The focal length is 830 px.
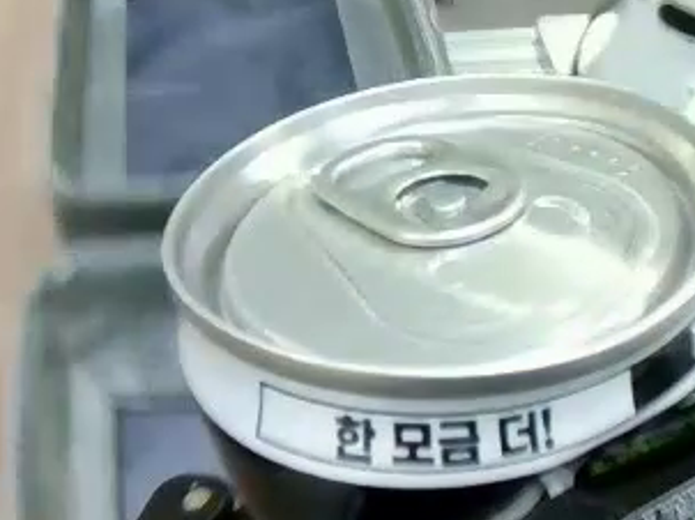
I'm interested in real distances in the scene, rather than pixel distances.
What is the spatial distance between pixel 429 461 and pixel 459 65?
2.337 feet

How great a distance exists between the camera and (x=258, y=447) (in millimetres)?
80

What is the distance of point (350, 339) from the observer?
0.080 m

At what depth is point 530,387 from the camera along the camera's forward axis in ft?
0.245

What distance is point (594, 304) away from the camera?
8.0 centimetres

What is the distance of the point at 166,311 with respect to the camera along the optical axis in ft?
1.375

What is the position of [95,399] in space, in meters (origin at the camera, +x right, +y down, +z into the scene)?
(-0.128, 0.072, 0.409)

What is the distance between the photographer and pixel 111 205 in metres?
0.398

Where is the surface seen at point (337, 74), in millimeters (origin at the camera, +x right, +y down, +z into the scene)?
(-7, -125, 554)

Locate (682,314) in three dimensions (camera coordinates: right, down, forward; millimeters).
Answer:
(32, 6, 77)

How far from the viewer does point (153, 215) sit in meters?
0.406

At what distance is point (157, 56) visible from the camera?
1.822 ft

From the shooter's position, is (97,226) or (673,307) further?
(97,226)

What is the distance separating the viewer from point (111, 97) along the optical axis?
531 mm

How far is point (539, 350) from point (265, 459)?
1.12 inches

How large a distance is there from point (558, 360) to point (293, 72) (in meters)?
0.501
